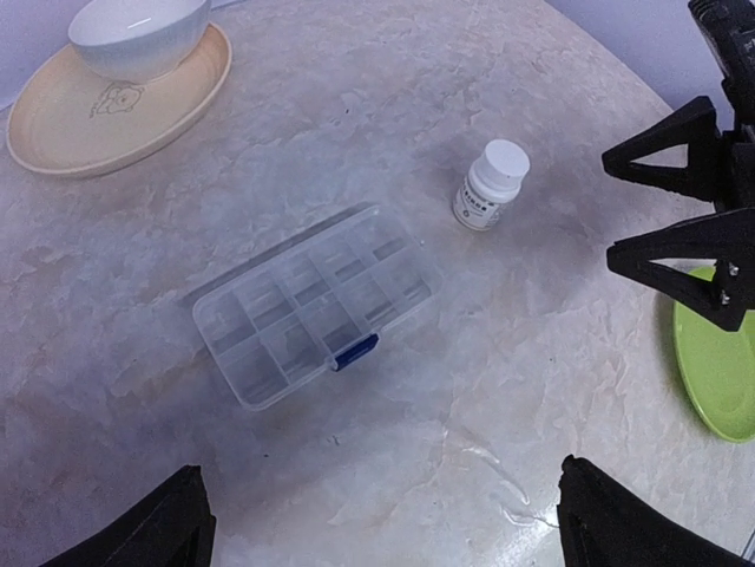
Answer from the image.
In the camera's view, would moving the gripper a little to the left bring it sideways nearer to the small white bottle at 491,186?
No
If the lid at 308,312 and the small white bottle at 491,186 got mixed up and traded places, where would the small white bottle at 491,186 sit relative to the lid afterward, right or left?
Left
If y grows downward from the top of the photo, does the small white bottle at 491,186 have a bigger y than the lid?
No
